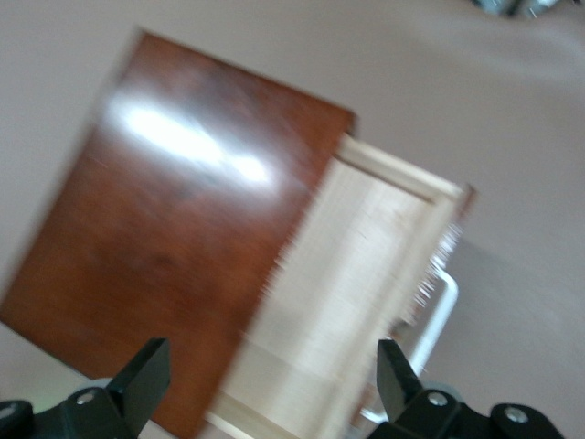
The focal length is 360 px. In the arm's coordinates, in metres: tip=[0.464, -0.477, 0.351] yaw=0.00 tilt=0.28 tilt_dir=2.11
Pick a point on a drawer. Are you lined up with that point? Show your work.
Drawer: pixel (356, 273)
Going straight down, the gripper lands at: (319, 309)
Gap right in the image ≈ 0.043 m
Gap up in the image ≈ 0.039 m
Image right, in the arm's axes = (cos(yaw), sin(yaw)) = (cos(0.00), sin(0.00)) = (1.000, 0.000)
Image up, in the arm's axes = (-sin(yaw), cos(yaw)) = (0.000, 1.000)
Move = gap right × image right + gap up × image up = 0.043 × (1.000, 0.000) + 0.039 × (0.000, 1.000) = (0.043, 0.039) m
Target = tip + move = (0.464, -0.477) + (0.043, 0.039) = (0.507, -0.438) m
Distance to move = √(0.043² + 0.039²) = 0.058 m
Lined up (within 0.02 m)? 0.058 ≥ 0.02, so no
